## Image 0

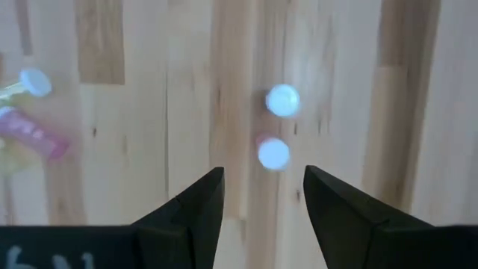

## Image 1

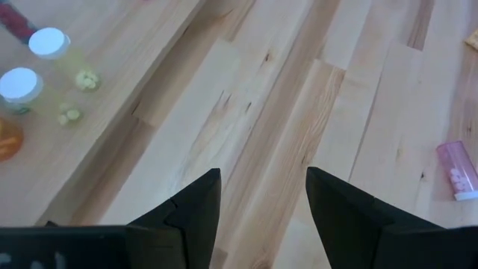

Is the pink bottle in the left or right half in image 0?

Left.

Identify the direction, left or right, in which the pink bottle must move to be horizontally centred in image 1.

Left.

